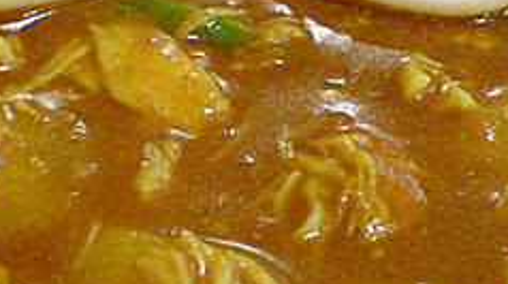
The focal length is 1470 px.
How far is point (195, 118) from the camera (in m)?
0.20
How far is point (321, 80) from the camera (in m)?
0.21
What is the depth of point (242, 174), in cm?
19.4
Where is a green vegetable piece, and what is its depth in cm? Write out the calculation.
Position in the image: (182, 13)
Edges: (122, 3), (250, 39)
Apparent size = sqrt((250 - 122)**2 + (39 - 3)**2) = 133 px
Real size ~ 1.9 cm
Depth = focal length * real size / apparent size = 1470 * 1.9 / 133 = 21.0 cm
